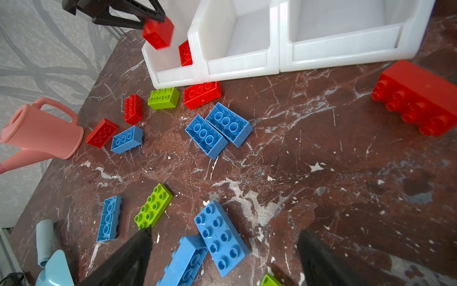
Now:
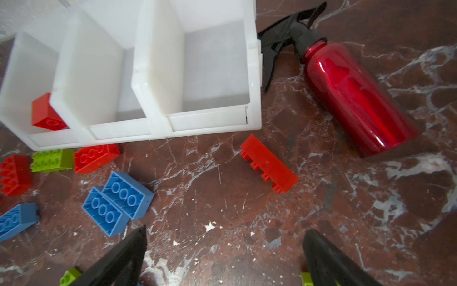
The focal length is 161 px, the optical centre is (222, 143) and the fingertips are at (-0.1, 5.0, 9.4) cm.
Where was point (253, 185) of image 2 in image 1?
[384, 129]
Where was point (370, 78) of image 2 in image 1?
out of view
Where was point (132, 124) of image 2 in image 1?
[249, 56]
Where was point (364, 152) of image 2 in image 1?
out of view
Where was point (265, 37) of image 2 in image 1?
out of view
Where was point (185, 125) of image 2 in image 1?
[310, 54]
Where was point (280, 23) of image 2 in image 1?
out of view
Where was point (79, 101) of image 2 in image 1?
[206, 38]
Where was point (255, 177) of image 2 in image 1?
[388, 120]
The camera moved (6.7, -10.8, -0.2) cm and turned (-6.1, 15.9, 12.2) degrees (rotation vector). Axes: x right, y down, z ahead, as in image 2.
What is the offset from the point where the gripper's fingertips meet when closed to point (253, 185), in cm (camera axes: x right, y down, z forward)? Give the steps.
Same point in image 1: (384, 129)
Lens distortion: small
With the camera's turn undone = (384, 129) rotated by (6.1, -15.9, -12.2) degrees = (308, 92)
Parallax in y = 92 - 185 = -93 px
Pixels from centre = 92 - 143 = -51 px
Depth = (focal length * move down - pixels from centre * move ahead) / parallax = (161 * (-10.8) - (-51) * (-0.2)) / (-93) = (-1738.8 - 10.2) / (-93) = -1749 / (-93) = 18.8 cm
Right of the camera ≈ 3.6 cm
Down from the camera ≈ 4.5 cm
From the fingertips = (right, down, depth) - fingertips = (3.6, 4.5, 18.8) - (-0.1, 5.0, 9.4) = (3.7, -0.5, 9.4) cm
Between the fingers? no
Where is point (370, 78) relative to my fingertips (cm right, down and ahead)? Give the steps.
Same point in image 1: out of view, so can't triangulate
Depth by eye ≈ 14.6 cm
Right of the camera ≈ 13.4 cm
Down from the camera ≈ -5.6 cm
From the fingertips = (right, down, depth) - fingertips = (13.4, -5.6, 14.6) - (-0.1, 5.0, 9.4) = (13.5, -10.6, 5.2) cm
Between the fingers? no
